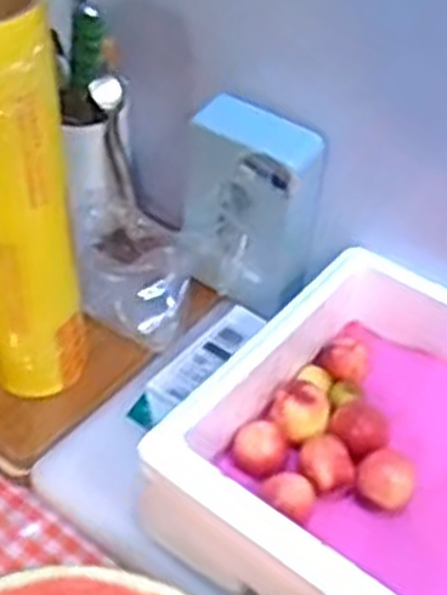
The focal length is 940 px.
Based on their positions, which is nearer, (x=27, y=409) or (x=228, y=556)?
(x=228, y=556)

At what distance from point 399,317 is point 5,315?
13.35 inches

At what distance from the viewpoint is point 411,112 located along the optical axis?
2.533 feet

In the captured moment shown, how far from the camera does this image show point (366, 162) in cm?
82.3

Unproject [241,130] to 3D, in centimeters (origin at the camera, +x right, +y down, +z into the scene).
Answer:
(1.5, -14.4, 80.8)

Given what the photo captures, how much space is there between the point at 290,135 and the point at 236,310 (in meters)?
0.187

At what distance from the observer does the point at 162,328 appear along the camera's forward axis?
0.875m

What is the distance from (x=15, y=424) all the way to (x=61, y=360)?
6.8 centimetres

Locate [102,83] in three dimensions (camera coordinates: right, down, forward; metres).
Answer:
(-0.113, -0.200, 0.864)

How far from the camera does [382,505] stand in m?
0.723

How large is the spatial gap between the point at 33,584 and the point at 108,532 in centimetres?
12.5

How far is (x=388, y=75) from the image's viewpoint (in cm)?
76.1

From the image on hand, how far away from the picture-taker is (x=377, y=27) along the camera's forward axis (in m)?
0.741

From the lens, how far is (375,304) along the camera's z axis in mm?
836

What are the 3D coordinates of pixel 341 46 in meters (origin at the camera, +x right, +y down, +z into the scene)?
(0.097, -0.206, 0.773)

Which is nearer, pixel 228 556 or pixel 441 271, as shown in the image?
pixel 228 556

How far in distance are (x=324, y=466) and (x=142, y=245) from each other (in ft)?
1.023

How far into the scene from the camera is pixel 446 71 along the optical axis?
2.389 ft

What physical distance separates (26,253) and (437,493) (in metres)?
0.366

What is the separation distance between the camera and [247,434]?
748 millimetres
